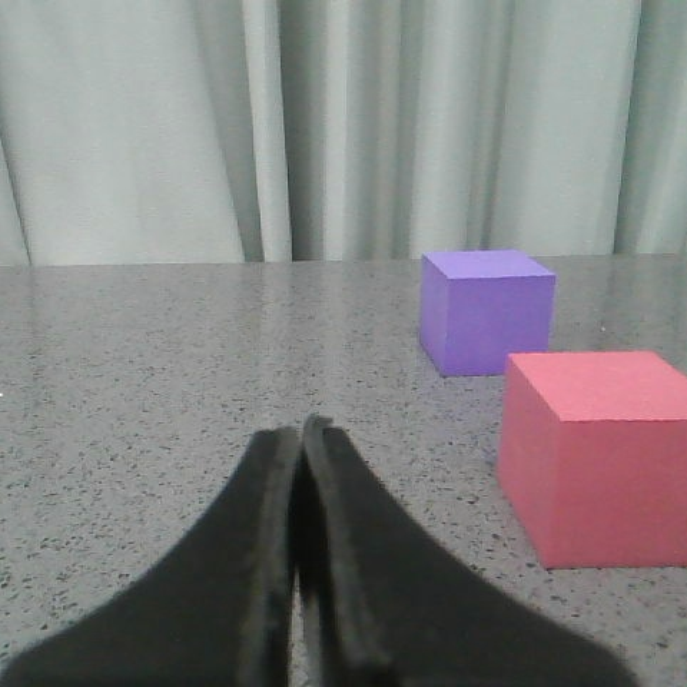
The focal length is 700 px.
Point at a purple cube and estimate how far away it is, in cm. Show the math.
Position in the image: (485, 299)
Opposite edges: (421, 312), (551, 312)
Span in pixels = 551 - 421 = 130 px
Real span ≈ 8.0 cm
Distance = focal length × real span / span in pixels = 700 × 8.0 / 130 = 43.1 cm
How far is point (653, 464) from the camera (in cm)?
23.7
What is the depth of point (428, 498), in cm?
29.2
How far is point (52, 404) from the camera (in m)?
0.381
